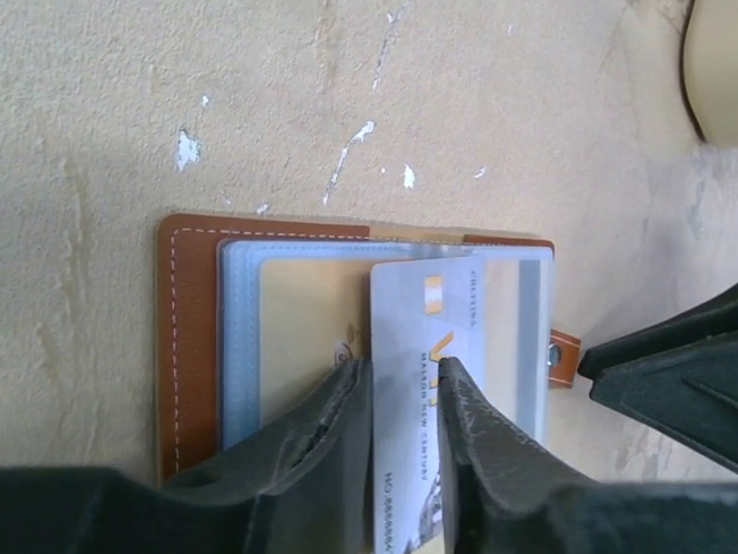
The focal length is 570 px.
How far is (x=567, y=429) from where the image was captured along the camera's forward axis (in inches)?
10.05

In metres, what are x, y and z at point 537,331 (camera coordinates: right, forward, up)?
(0.063, 0.207, -0.021)

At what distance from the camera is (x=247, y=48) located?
141mm

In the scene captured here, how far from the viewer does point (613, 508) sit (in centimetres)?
3.0

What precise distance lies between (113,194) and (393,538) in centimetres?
11.7

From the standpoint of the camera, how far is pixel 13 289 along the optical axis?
113 mm

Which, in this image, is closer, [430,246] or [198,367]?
[198,367]

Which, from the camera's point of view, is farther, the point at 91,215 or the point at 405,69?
the point at 405,69

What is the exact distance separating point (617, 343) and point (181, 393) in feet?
0.60

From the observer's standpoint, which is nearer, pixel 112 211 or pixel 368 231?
pixel 112 211

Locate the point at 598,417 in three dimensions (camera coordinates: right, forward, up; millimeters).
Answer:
(117, 277, -72)

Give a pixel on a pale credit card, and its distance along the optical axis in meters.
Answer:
(425, 351), 0.169 meters

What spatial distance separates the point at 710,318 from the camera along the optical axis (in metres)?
0.23

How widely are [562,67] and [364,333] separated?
0.510 ft

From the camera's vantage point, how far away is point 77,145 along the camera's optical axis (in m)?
0.12

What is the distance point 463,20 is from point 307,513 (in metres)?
0.17

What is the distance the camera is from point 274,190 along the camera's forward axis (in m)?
0.15

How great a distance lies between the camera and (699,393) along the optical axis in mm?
206
